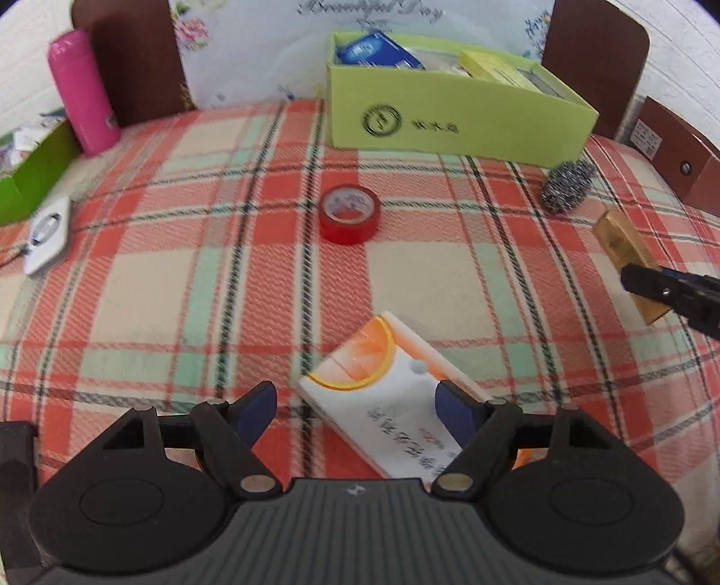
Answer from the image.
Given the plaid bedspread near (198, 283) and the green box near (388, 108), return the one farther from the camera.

green box

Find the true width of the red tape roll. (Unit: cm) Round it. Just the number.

4

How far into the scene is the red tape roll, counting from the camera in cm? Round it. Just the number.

23

